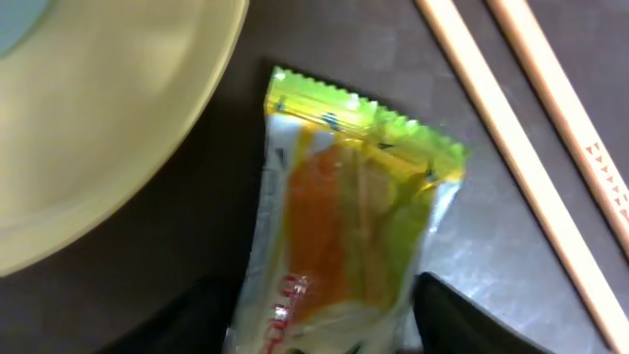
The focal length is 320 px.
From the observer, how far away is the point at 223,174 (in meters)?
0.096

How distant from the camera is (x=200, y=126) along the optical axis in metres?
0.095

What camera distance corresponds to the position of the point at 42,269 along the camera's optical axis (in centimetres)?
9.6

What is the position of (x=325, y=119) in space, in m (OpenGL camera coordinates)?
(0.002, 0.014, -0.079)

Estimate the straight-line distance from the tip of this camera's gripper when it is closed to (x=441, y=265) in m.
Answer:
0.041

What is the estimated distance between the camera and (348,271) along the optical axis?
7.8 cm

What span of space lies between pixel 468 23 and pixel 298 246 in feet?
0.272

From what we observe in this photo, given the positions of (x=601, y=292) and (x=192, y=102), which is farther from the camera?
(x=601, y=292)

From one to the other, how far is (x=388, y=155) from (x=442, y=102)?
3.3 cm

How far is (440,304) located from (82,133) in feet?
0.341

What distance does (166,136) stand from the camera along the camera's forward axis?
8.2cm

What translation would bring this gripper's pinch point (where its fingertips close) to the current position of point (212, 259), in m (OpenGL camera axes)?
(-0.031, 0.009, -0.002)

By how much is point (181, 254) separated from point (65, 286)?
1.44 inches

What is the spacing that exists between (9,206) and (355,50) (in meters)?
0.109

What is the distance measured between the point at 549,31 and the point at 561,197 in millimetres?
51

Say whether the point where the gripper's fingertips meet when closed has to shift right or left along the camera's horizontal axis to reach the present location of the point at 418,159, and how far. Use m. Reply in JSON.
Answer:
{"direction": "right", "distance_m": 0.026}

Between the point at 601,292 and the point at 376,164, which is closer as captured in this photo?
the point at 376,164

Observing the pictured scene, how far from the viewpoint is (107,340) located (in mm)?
98

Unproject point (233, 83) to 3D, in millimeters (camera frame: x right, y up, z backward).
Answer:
(-25, 28, -94)

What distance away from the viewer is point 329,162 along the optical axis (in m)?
0.079

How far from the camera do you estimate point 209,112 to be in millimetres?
95

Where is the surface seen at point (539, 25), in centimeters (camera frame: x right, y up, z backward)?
(6.8, 4.7, -9.6)

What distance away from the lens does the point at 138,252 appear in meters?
0.097
